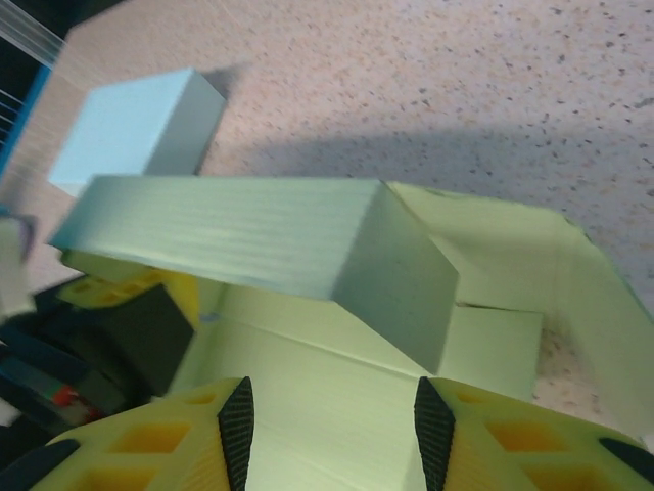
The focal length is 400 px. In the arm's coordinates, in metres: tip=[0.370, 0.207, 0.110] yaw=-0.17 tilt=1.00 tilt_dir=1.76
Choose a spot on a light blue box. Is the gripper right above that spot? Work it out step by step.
Light blue box: at (150, 125)
Spot straight below the gripper: (444, 416)
Error right in the image ~ -0.181 m
Error up in the image ~ 0.205 m
Image right, in the arm's axes = (cos(yaw), sin(yaw)) = (cos(-0.17), sin(-0.17)) = (0.986, -0.169)
Image up, in the arm's axes = (-sin(yaw), cos(yaw)) = (0.169, 0.986)
Move = error right * image right + error up * image up = -0.181 * (0.986, -0.169) + 0.205 * (0.169, 0.986) = (-0.144, 0.233) m
Goal = tip + move = (0.370, 0.207) + (-0.144, 0.233) = (0.226, 0.440) m
Length of the move = sqrt((-0.144)**2 + 0.233**2) = 0.274 m
Lined up (within 0.02 m)? 0.274 >= 0.02, so no
